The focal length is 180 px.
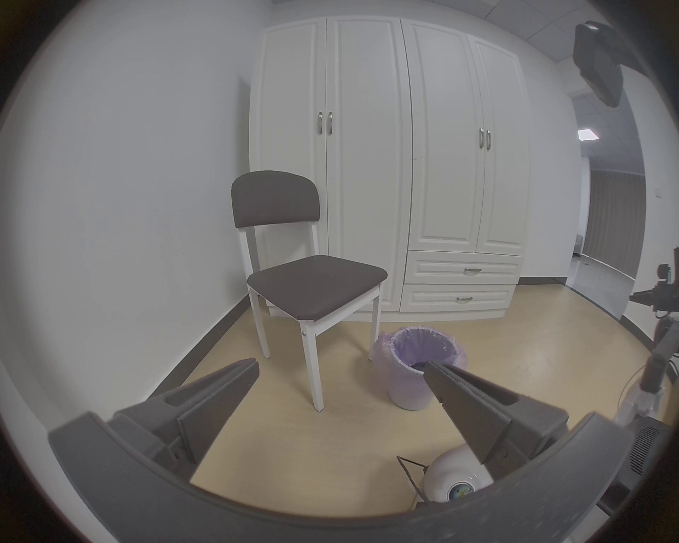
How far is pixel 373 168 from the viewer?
767 mm

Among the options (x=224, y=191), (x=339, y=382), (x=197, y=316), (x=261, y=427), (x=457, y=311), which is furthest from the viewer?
(x=457, y=311)

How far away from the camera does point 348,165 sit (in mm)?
772

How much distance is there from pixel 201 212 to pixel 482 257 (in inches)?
59.34

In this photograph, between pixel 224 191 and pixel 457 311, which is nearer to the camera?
pixel 224 191

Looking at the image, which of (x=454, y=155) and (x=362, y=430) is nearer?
(x=362, y=430)

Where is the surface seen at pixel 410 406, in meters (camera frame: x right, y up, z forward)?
(0.247, -0.465, 0.522)

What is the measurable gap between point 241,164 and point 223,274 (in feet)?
2.440

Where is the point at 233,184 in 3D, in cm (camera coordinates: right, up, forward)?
(-35.6, 29.8, 53.3)

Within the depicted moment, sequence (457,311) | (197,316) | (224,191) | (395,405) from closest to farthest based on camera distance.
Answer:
(395,405)
(197,316)
(224,191)
(457,311)

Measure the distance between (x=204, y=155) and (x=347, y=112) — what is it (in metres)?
0.744

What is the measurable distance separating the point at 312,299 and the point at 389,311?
69.9 centimetres

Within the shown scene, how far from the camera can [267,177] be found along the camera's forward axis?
1.998ft

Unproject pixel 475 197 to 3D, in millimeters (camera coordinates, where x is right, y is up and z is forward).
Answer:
(688, 382, 758)

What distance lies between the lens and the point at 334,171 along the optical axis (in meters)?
0.786

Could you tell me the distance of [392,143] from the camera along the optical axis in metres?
0.716

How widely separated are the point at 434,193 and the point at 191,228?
1167 mm

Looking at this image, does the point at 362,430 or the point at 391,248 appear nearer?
the point at 362,430

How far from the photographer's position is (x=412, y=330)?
2.070 feet

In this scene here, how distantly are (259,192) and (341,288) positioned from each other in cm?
44.9

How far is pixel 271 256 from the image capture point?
95.7 centimetres

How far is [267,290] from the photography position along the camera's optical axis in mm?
507

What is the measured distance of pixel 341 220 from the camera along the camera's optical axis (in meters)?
0.867
